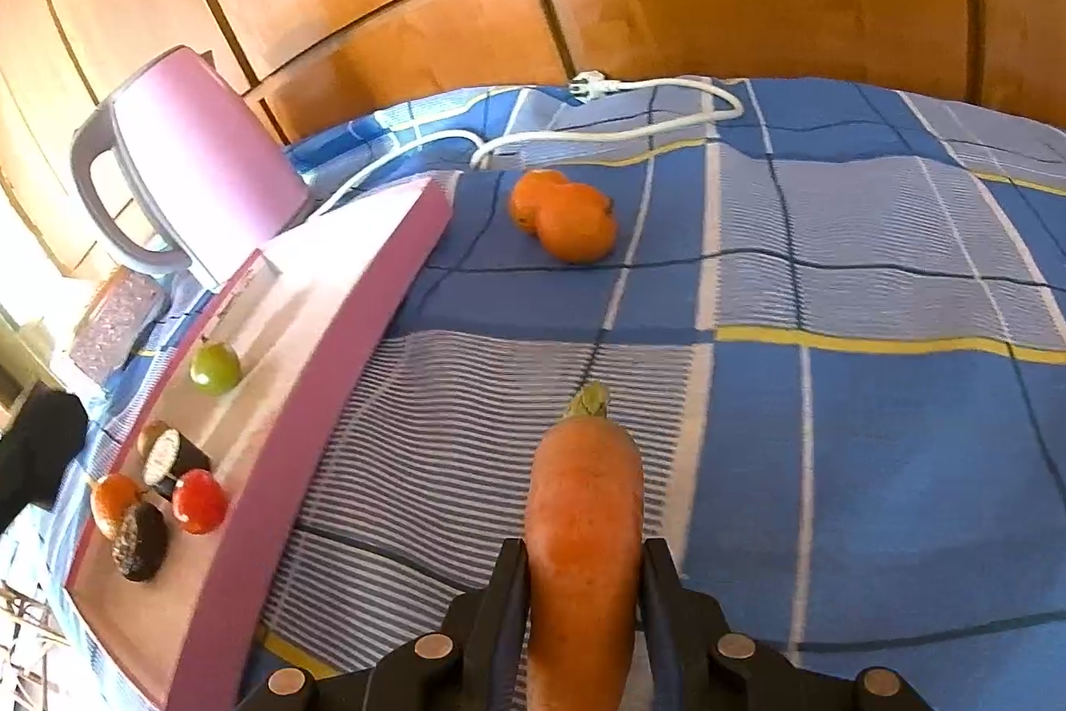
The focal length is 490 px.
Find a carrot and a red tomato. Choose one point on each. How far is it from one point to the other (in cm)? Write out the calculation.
Carrot: pixel (582, 532), depth ≈ 10.5 cm
Red tomato: pixel (200, 506), depth ≈ 16.6 cm
Difference in the image plane ≈ 16.8 cm
Depth difference = 16.6 - 10.5 = 6.1 cm
Straight-line distance = √(difference in the image plane² + depth difference²) = √(16.8² + 6.1²) = 17.9 cm
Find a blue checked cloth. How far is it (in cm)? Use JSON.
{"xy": [911, 355], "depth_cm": 15.0}
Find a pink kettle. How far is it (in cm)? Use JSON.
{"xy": [204, 170], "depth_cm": 28.4}
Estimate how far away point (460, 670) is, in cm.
7.4
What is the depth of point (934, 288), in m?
0.17
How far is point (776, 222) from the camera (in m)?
0.21
